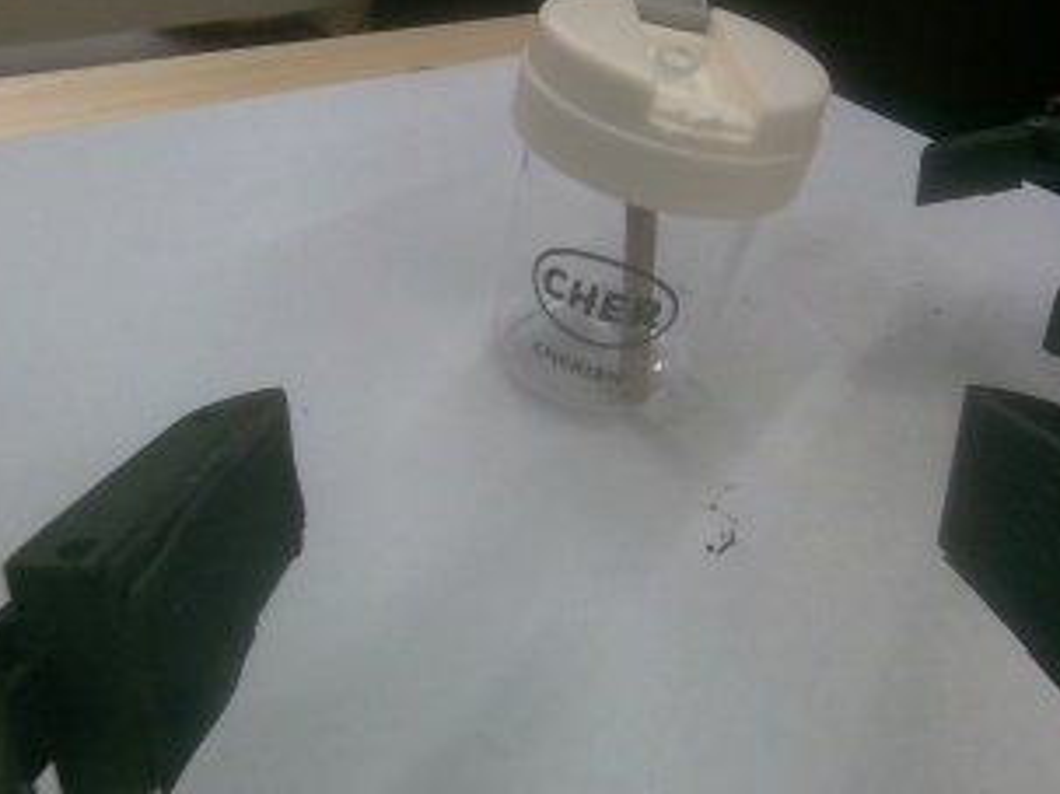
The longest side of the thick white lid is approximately 7.5 cm.
